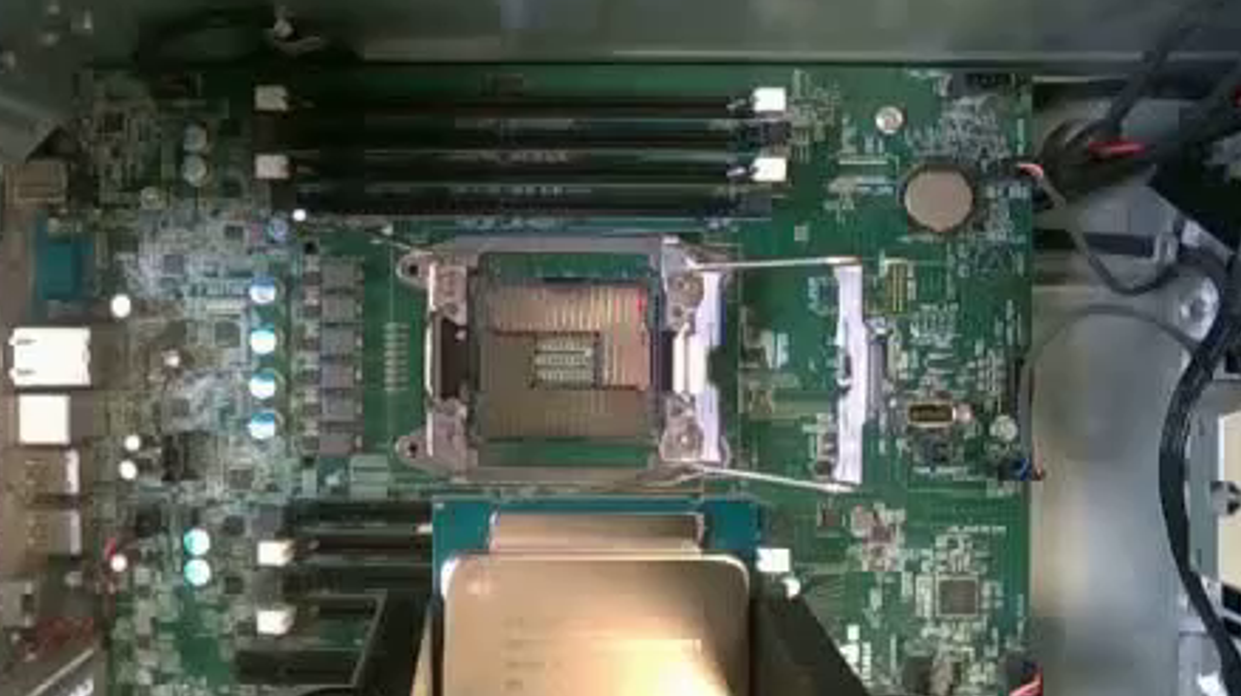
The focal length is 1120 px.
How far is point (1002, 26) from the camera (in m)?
0.295
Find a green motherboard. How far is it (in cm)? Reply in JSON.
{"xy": [289, 241], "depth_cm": 34.6}
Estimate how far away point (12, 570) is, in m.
0.326
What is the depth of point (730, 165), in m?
0.336
